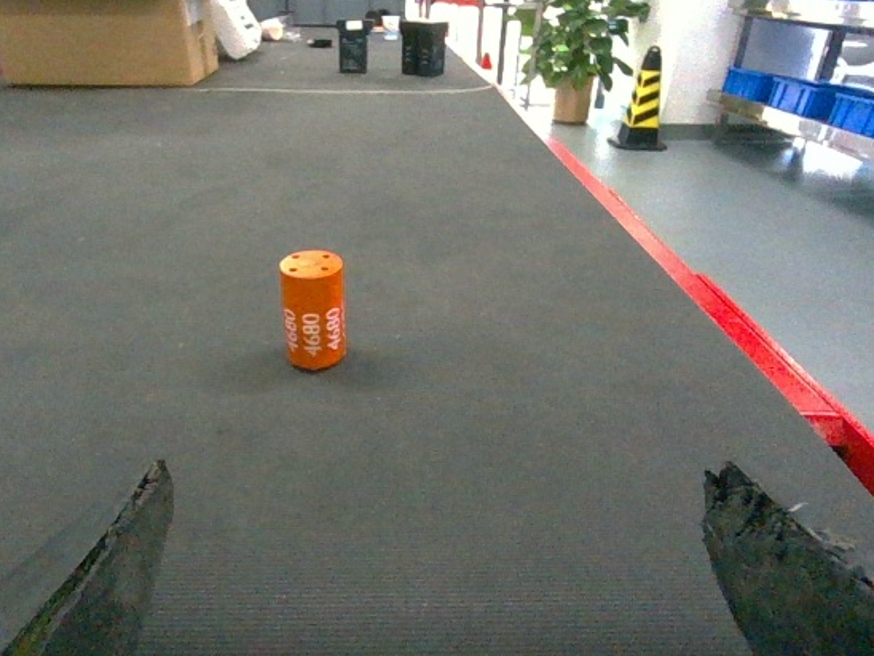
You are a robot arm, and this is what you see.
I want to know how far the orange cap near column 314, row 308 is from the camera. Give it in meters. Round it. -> 0.44 m
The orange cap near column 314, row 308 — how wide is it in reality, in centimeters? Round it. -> 4 cm
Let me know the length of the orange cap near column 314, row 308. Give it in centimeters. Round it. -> 9 cm
